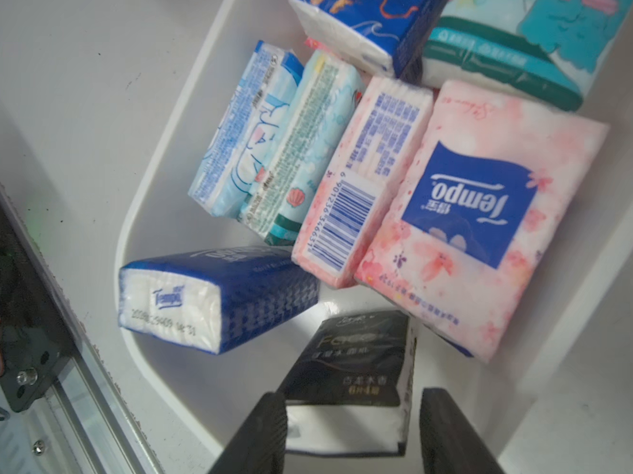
Between the black packet @ x=351, y=351 and the pink Tempo packet @ x=476, y=217, the object the gripper's fingertips would have to travel a shorter distance to reach is the black packet.
The gripper backs away from the dark blue Tempo packet @ x=218, y=302 by moving to the right.
Along the image's vertical axis, the dark blue Tempo packet @ x=218, y=302 is displaced from the pink Tempo packet @ x=476, y=217 in this direction: down.
the on-screen vertical direction for getting the barcode-up pink packet @ x=362, y=188 to the black packet @ x=351, y=351 is down
In the frame, the barcode-up pink packet @ x=362, y=188 relative to the pink Tempo packet @ x=476, y=217 is on the left.
